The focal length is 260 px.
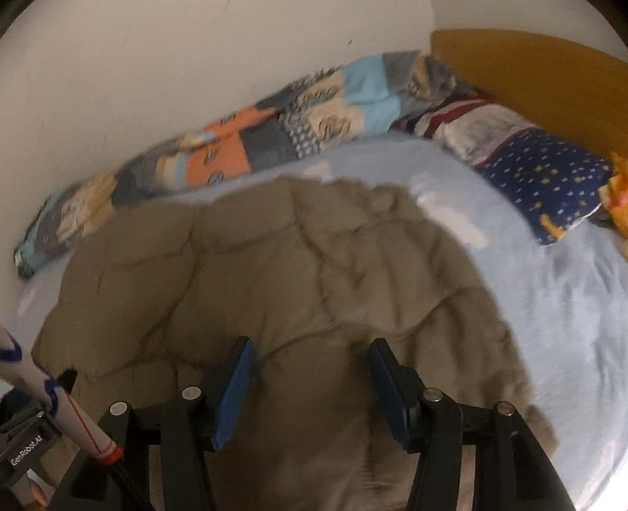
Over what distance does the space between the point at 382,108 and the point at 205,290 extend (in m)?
0.63

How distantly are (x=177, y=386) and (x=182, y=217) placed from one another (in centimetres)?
16.0

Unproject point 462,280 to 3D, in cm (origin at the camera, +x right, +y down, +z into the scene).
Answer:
(10.4, 1.6, 16.1)

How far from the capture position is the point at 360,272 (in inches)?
6.47

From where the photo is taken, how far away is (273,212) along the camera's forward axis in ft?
0.69

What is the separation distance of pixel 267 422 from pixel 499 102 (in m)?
0.99

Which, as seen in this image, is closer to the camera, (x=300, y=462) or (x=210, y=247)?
(x=300, y=462)

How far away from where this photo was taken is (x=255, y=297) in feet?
0.49

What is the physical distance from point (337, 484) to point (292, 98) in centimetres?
80.5

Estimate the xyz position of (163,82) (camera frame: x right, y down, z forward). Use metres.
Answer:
(-0.611, -0.729, 0.767)

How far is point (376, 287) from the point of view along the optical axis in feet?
0.52

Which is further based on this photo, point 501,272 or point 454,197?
point 454,197

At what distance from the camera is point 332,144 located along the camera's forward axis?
622 mm

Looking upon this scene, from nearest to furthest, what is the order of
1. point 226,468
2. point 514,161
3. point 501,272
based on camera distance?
point 226,468 → point 501,272 → point 514,161

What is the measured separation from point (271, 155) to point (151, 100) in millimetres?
746

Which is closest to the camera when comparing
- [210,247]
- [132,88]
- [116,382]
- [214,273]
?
[116,382]

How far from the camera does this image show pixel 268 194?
0.743ft

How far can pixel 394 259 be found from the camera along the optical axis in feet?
0.58

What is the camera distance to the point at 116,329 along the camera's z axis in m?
0.14

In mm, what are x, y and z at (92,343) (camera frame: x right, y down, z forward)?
(-157, 59, 126)

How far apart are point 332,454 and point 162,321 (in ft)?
0.42

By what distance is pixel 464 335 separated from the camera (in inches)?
5.05

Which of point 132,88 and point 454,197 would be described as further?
point 132,88
